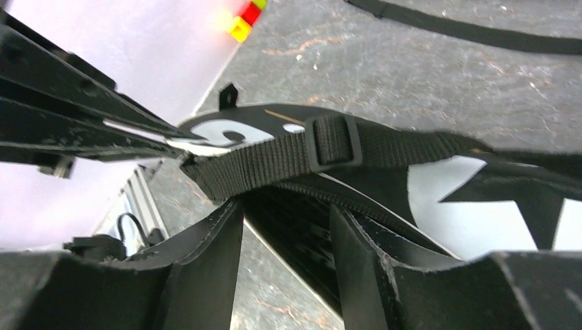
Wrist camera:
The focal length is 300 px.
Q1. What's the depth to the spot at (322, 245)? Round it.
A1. About 14 centimetres

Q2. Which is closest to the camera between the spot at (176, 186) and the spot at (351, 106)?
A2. The spot at (351, 106)

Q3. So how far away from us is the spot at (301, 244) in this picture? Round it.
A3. About 14 centimetres

